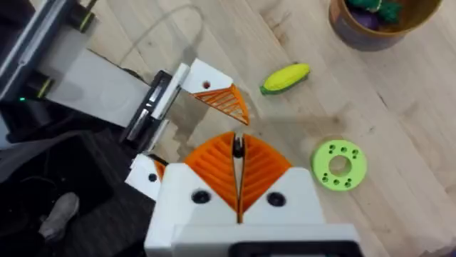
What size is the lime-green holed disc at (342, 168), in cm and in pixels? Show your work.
Real size ≈ 9.1 cm
Edge pixels: (320, 146), (358, 184)
Apparent size = √((358 − 320)² + (184 − 146)²) = 54 px
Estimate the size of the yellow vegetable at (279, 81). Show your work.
Real size ≈ 9.3 cm
Edge pixels: (260, 91), (309, 66)
Apparent size = √((309 − 260)² + (91 − 66)²) = 55 px
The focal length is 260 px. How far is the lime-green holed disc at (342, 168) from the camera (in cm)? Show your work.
Distance from the camera = focal length × real size / apparent size = 260 × 9.1 / 54 = 43.8 cm
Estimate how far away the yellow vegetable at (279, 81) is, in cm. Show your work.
Distance from the camera = focal length × real size / apparent size = 260 × 9.3 / 55 = 44.0 cm
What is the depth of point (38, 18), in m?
0.183
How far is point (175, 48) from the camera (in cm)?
49.5
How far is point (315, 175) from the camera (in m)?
0.459
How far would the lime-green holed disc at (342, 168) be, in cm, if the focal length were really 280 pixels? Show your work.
Distance from the camera = focal length × real size / apparent size = 280 × 9.1 / 54 = 47.2 cm
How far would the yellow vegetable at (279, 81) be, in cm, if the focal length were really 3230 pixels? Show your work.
Distance from the camera = focal length × real size / apparent size = 3230 × 9.3 / 55 = 546.2 cm
